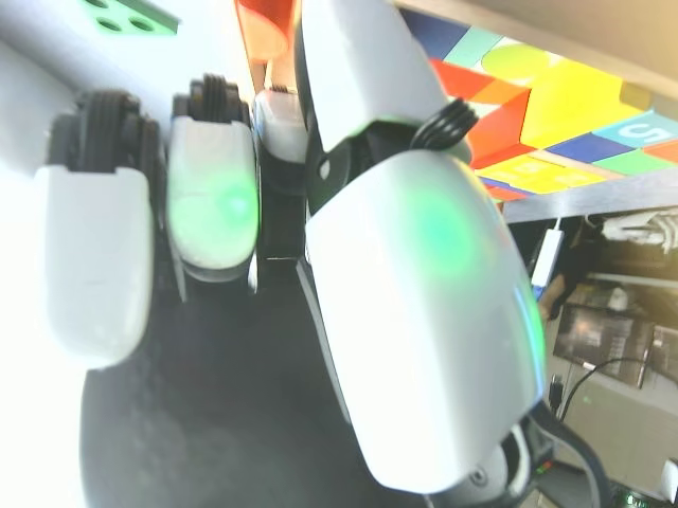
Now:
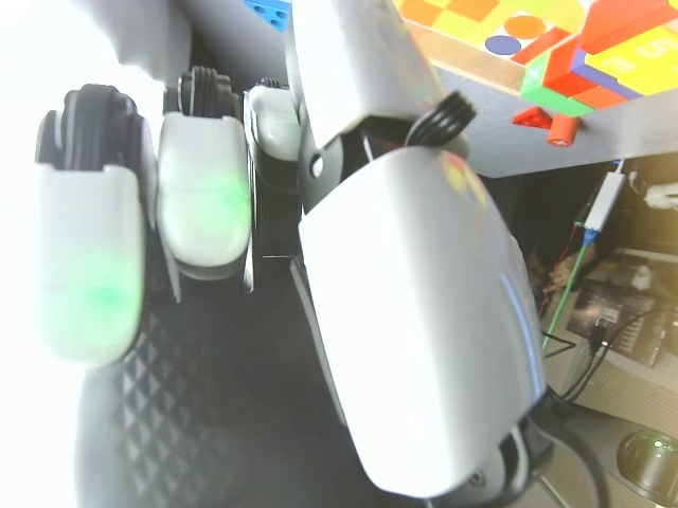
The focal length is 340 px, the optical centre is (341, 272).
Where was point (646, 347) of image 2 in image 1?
[632, 368]
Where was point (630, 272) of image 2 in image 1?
[606, 294]
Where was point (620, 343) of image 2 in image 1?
[606, 365]
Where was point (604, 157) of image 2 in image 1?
[542, 216]
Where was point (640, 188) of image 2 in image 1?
[596, 222]
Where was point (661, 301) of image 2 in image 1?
[640, 320]
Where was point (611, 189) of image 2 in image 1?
[555, 243]
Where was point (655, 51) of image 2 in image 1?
[533, 168]
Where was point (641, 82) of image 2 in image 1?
[533, 185]
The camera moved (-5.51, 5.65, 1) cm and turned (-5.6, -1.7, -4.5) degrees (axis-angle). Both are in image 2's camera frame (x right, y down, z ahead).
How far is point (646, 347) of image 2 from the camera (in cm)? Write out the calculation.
Same point in image 1: (632, 368)
Lens distortion: too large to triangulate
Estimated depth ≈ 149.1 cm
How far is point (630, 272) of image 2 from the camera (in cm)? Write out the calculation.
Same point in image 1: (606, 294)
Lens distortion: too large to triangulate
Estimated depth ≈ 159.1 cm
